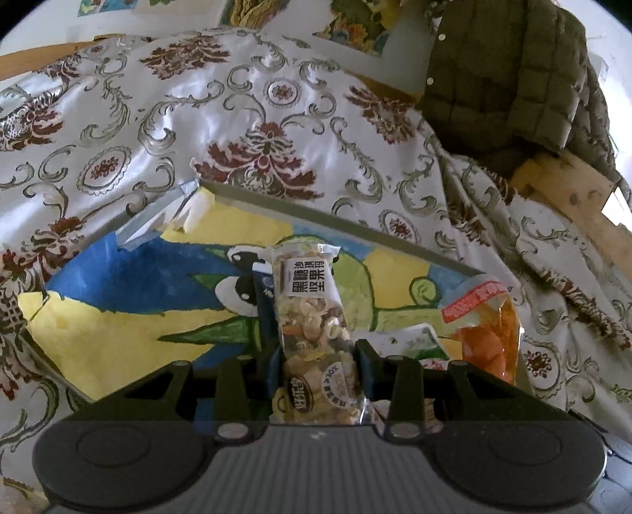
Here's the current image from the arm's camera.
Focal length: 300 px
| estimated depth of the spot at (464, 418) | 2.4 inches |
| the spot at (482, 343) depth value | 6.9 inches |
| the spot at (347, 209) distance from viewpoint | 14.7 inches |
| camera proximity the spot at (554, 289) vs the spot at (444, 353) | the spot at (444, 353) |
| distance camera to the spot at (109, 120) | 10.9 inches |
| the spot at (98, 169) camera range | 9.7 inches |
